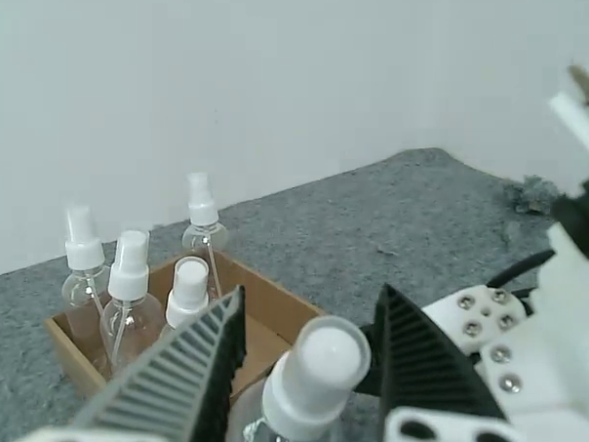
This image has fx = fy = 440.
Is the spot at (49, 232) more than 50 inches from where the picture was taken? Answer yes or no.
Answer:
No.
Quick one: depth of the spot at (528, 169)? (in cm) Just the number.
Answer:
79
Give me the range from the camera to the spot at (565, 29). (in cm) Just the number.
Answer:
68
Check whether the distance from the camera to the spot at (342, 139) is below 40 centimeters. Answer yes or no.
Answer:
No.
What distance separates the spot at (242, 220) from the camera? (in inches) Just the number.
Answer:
26
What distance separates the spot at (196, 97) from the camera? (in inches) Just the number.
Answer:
23
